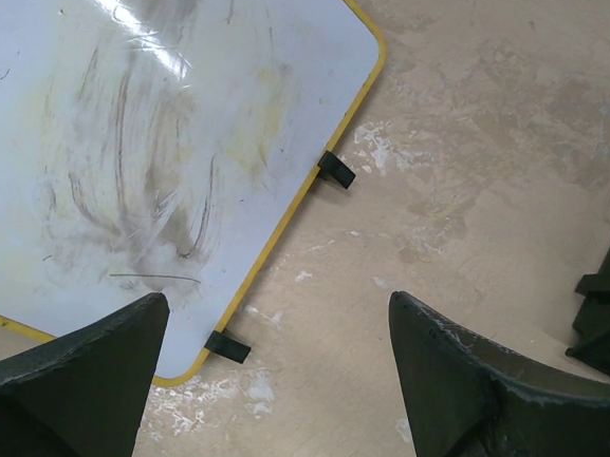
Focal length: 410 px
Give a pixel on the smeared whiteboard, and its distance along the optical axis in inches. <114, 134>, 9.3 in
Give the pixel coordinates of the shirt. no shirt visible
